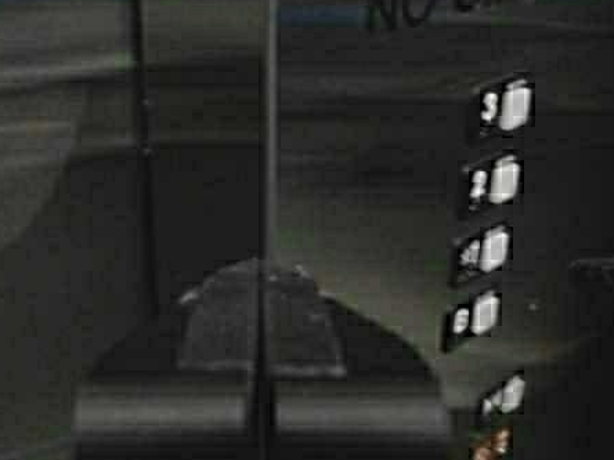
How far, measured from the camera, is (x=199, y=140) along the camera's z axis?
0.363 m

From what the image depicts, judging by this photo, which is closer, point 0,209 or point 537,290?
point 0,209

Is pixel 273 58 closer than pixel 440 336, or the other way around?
pixel 273 58

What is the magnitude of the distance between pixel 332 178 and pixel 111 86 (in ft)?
0.327

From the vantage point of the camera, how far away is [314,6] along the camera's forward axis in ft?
1.082

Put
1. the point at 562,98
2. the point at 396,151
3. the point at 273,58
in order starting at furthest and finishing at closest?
the point at 562,98, the point at 396,151, the point at 273,58

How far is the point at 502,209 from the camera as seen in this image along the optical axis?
47.4cm

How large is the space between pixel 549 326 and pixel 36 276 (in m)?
0.323

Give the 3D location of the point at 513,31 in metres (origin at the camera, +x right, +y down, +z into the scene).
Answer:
(0.094, -0.091, 0.425)

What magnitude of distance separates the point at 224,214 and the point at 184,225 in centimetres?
3.1

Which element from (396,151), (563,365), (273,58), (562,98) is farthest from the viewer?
(563,365)

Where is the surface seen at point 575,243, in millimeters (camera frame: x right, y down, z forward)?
(159, 8, 551)

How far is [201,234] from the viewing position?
0.384 metres

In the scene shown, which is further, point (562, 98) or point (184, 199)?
point (562, 98)

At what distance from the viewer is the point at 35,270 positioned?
0.384 metres

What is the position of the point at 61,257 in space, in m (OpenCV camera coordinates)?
(-0.105, 0.012, 0.391)

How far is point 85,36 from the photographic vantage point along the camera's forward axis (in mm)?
365

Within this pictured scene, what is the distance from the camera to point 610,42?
0.493 m

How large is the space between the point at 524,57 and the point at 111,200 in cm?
20.4

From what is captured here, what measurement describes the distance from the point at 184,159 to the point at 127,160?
0.034 meters

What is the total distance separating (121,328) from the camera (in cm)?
42.4

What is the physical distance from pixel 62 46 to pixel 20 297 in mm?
107

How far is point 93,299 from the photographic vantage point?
1.344 feet
